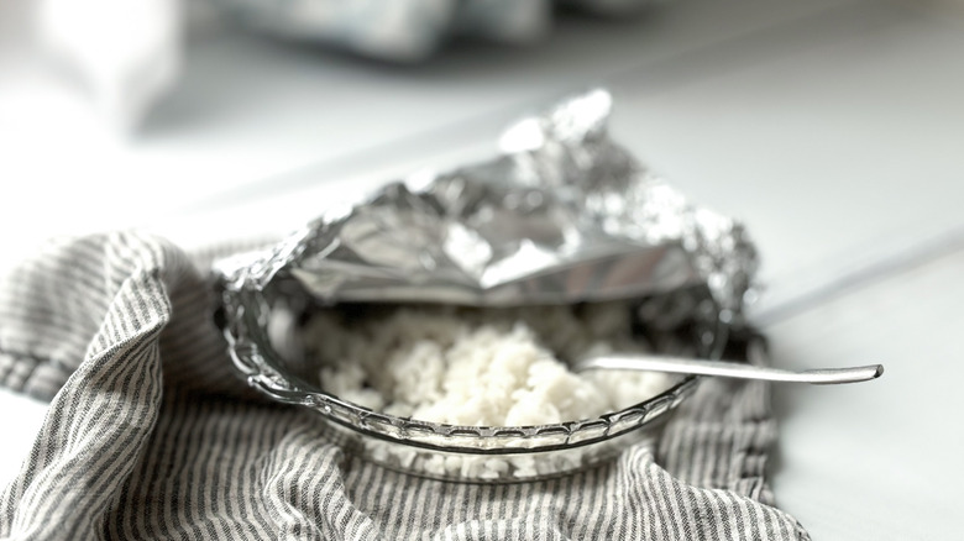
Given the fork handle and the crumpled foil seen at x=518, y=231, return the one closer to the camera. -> The fork handle
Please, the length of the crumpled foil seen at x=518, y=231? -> 25.6 cm
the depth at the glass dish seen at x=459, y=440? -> 68.0 cm
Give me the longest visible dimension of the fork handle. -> 13.0 cm
